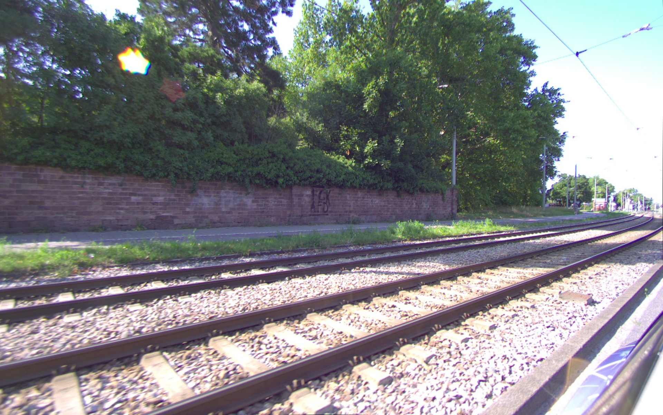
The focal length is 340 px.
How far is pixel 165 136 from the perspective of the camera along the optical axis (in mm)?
13207

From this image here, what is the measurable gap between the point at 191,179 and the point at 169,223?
73.2 inches

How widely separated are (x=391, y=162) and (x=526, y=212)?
26.2 meters

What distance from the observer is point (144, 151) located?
499 inches

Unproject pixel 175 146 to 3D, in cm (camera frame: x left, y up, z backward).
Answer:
(622, 228, -1410)

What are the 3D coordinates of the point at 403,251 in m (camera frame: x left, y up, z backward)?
(-2.34, -1.41, -10.47)

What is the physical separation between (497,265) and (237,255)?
6.47 meters

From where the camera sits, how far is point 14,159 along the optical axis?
10427mm

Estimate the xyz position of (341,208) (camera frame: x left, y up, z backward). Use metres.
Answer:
(-0.81, -0.23, -19.00)

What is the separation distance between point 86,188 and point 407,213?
17081mm

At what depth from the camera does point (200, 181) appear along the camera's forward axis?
14101mm

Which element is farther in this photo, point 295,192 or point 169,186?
point 295,192

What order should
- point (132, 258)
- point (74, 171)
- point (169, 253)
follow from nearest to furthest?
point (132, 258)
point (169, 253)
point (74, 171)

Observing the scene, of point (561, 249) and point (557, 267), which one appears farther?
point (561, 249)

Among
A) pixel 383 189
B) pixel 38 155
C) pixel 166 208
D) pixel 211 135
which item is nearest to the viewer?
pixel 38 155

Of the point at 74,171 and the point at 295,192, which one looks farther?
the point at 295,192

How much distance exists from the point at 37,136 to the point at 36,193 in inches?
67.5

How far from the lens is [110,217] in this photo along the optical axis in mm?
12145

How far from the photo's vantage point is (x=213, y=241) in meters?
9.64

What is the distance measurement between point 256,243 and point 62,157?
701 centimetres

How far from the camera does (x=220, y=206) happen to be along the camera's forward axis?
14662 millimetres

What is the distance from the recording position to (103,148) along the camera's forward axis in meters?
11.7

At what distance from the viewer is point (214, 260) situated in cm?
844
